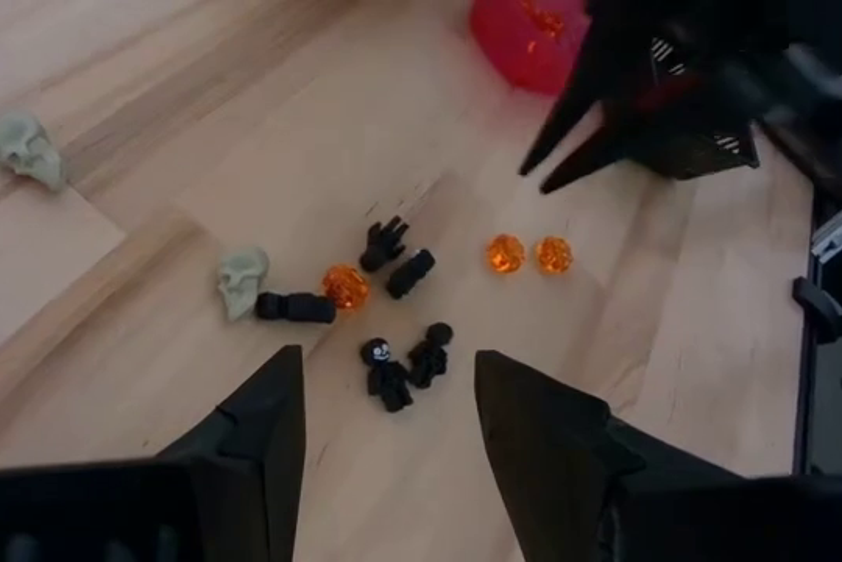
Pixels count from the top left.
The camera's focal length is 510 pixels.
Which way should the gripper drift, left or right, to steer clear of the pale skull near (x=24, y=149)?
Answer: Right
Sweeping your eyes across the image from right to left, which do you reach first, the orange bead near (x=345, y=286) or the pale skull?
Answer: The orange bead
